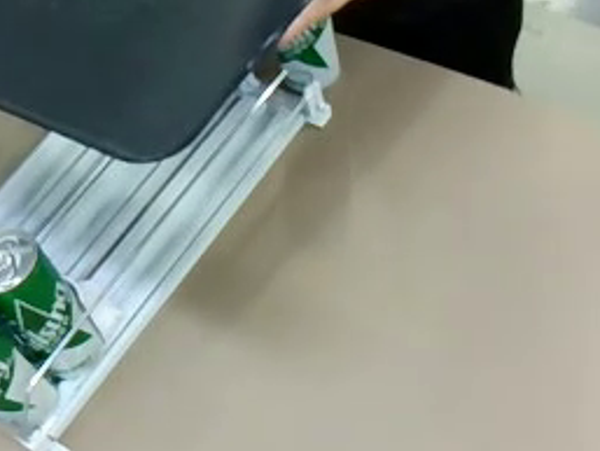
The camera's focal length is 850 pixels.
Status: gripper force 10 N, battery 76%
Which has the larger distance to the camera, pixel (577, 272) or pixel (330, 99)? -> Pixel (330, 99)
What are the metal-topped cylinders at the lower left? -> Drink cans
Next: the table seen at (505, 358) or pixel (416, 155), which is closer to the camera? -> The table seen at (505, 358)
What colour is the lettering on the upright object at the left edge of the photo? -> White
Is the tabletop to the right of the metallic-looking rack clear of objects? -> Yes, it's clear
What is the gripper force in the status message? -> 10 N
